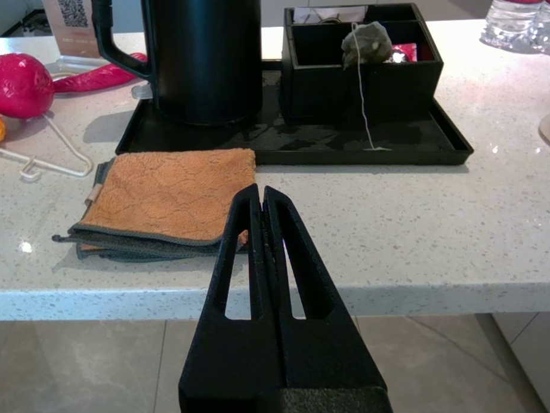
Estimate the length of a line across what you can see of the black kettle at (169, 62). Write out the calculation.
True size: about 17.0 cm
Opposite edges: (113, 62), (260, 62)
Size in the image = 260 - 113 = 147 px
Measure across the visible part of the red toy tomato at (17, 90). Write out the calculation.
True size: about 7.3 cm
Opposite edges: (17, 53), (17, 117)
Size in the image = 117 - 53 = 64 px
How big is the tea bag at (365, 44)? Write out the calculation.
True size: about 3.9 cm
Opposite edges: (362, 25), (368, 62)
Size in the image = sqrt((368 - 362)^2 + (62 - 25)^2) = 37 px
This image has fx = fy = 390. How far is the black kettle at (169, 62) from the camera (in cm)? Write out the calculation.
Depth = focal length * true size / size in the image = 390 * 17.0 / 147 = 45.1 cm
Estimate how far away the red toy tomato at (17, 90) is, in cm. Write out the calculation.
Depth = focal length * true size / size in the image = 390 * 7.3 / 64 = 44.5 cm
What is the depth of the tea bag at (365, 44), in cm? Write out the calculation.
Depth = focal length * true size / size in the image = 390 * 3.9 / 37 = 41.1 cm
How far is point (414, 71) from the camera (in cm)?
42.4
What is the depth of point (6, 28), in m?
3.475
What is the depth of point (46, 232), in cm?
34.1
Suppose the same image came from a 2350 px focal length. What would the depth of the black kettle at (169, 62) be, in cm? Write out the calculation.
Depth = focal length * true size / size in the image = 2350 * 17.0 / 147 = 271.8 cm
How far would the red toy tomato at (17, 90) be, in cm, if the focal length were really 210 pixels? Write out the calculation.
Depth = focal length * true size / size in the image = 210 * 7.3 / 64 = 24.0 cm
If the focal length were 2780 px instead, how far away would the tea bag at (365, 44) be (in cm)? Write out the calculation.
Depth = focal length * true size / size in the image = 2780 * 3.9 / 37 = 293.0 cm
